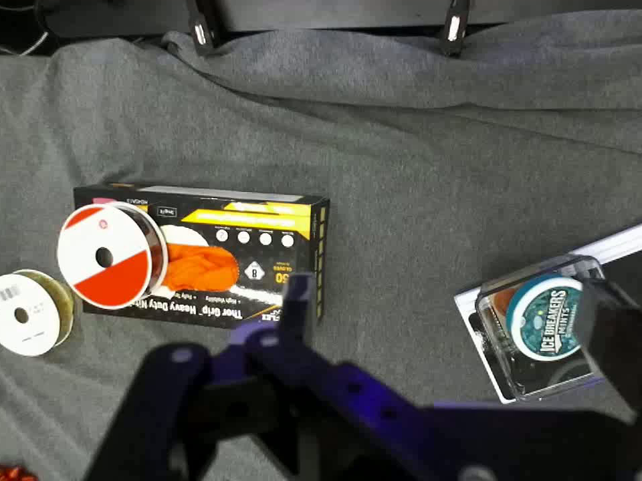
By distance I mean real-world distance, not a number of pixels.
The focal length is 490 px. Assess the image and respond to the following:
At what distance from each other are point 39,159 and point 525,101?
524mm

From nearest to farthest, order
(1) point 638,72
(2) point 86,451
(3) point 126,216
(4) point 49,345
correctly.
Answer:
(1) point 638,72
(3) point 126,216
(4) point 49,345
(2) point 86,451

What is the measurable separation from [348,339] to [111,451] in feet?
1.51

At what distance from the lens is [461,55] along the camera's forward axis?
1.440ft

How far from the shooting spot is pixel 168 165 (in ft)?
1.77

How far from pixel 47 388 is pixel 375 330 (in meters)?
0.43

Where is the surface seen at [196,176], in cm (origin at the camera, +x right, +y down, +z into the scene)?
(-13.1, -6.9, 53.4)

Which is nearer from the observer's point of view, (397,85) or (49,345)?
(397,85)

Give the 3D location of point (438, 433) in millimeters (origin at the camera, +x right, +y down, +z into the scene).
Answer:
(18, 30, 75)

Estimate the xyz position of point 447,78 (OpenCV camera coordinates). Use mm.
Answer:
(114, -146, 434)

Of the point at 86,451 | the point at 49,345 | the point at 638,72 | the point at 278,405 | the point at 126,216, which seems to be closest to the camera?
the point at 278,405

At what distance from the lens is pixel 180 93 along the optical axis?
517 mm

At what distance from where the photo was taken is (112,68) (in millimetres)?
531

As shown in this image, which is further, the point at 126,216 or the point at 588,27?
the point at 126,216

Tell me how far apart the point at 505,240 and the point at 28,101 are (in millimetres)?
535

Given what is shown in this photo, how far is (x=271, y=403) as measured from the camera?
0.380ft

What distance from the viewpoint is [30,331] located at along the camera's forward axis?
0.60m

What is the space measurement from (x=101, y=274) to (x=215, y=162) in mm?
157

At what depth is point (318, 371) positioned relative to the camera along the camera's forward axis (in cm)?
9.7

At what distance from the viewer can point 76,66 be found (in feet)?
1.78

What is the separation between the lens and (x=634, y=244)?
1.430ft

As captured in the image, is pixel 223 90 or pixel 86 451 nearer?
pixel 223 90

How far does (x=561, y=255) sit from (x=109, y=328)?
50.8 cm
